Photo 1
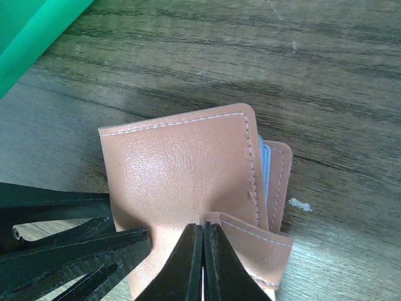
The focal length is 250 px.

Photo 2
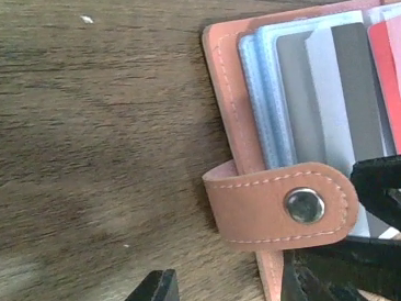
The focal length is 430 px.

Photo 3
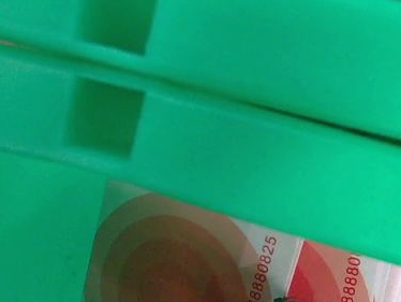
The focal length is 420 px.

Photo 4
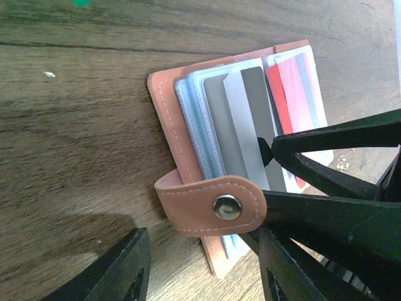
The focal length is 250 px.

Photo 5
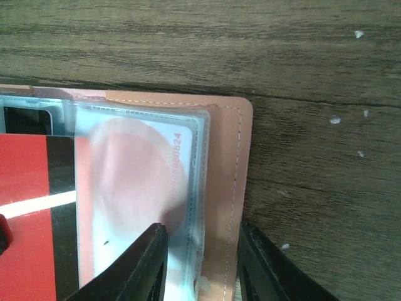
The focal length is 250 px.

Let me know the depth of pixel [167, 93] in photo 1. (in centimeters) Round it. 11 centimeters.
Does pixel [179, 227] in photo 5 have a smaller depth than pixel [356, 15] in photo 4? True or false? True.
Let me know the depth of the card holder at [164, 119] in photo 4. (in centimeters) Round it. 10 centimeters.
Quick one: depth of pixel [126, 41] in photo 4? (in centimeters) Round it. 10 centimeters.
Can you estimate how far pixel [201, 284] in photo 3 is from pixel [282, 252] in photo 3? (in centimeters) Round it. 2 centimeters.
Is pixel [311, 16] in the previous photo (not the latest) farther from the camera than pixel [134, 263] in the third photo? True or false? True.
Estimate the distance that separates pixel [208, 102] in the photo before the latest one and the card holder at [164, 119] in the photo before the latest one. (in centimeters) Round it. 2 centimeters.
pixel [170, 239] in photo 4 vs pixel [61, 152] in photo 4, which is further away Pixel [170, 239] in photo 4.
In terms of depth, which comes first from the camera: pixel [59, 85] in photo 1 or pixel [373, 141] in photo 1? Pixel [373, 141] in photo 1.
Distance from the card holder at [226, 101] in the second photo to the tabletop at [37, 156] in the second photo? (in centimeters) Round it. 6 centimeters.
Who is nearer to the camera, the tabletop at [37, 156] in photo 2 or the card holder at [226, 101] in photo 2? The tabletop.
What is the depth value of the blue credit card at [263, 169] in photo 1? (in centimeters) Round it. 9 centimeters.
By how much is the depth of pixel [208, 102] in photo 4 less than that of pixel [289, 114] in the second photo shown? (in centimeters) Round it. 3 centimeters.
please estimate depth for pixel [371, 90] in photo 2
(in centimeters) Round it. 17 centimeters.
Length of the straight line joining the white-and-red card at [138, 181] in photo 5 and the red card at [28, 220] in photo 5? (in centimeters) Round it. 5 centimeters.
